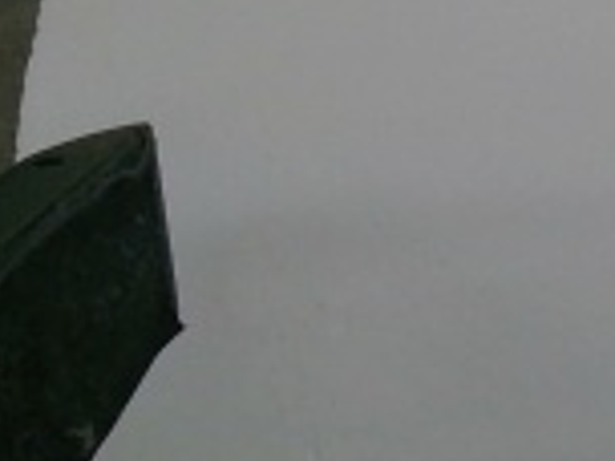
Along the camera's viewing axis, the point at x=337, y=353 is 17.1 cm out.
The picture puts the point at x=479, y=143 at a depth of 20.2 cm.
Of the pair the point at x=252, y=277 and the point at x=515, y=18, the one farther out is the point at x=515, y=18.
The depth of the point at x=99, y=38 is 23.5 cm.
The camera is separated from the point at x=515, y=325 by 17.2 cm.
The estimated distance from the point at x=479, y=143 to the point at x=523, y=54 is 3.6 cm.
